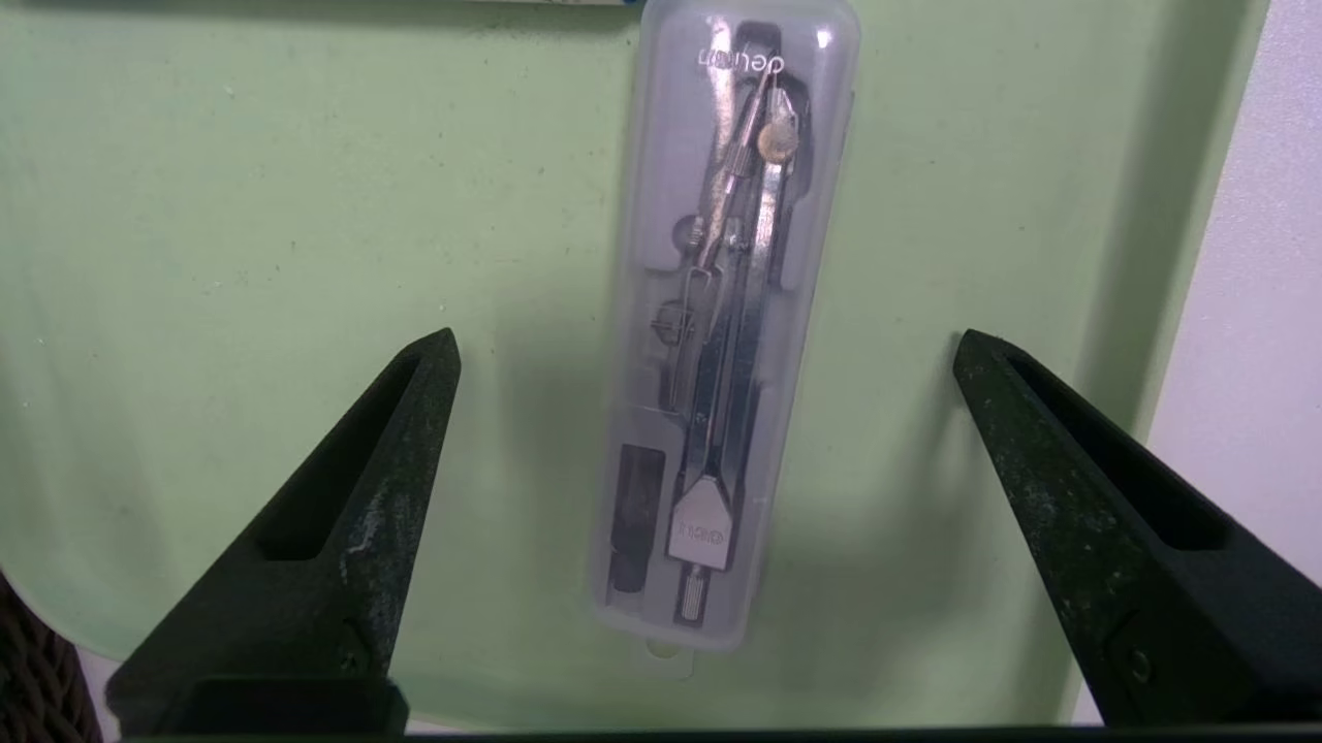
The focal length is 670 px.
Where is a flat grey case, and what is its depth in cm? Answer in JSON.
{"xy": [722, 329], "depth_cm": 11.9}
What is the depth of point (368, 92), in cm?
13.1
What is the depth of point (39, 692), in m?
0.191
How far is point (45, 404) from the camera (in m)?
0.172
